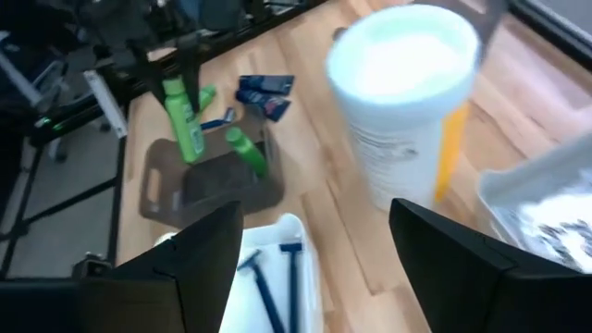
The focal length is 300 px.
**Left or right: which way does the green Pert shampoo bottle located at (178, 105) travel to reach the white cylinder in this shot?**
Right.

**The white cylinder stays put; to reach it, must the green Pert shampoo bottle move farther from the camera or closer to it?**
Closer.

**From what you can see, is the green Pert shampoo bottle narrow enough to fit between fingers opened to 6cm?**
Yes.

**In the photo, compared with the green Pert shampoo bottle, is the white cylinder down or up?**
Up.

